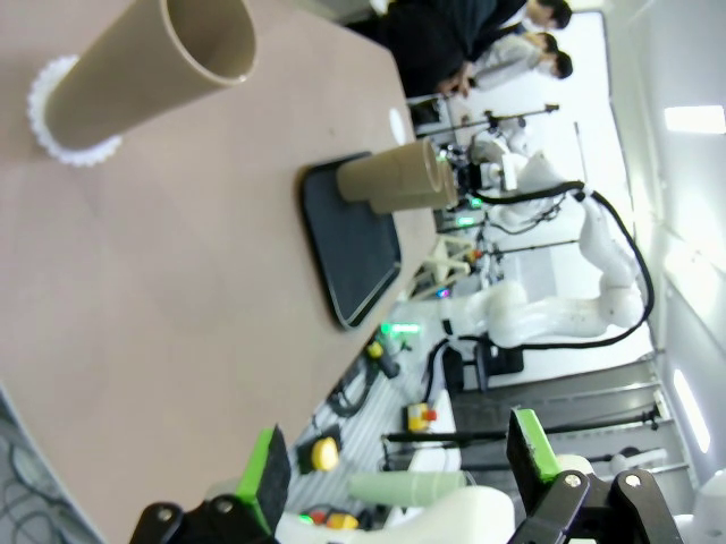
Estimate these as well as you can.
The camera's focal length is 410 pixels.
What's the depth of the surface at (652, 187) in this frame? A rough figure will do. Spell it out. three thousand six hundred seventy-five millimetres
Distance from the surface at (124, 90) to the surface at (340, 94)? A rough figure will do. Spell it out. five hundred eighty-six millimetres
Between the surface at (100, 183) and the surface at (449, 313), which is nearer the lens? the surface at (100, 183)
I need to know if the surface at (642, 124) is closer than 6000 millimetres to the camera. yes
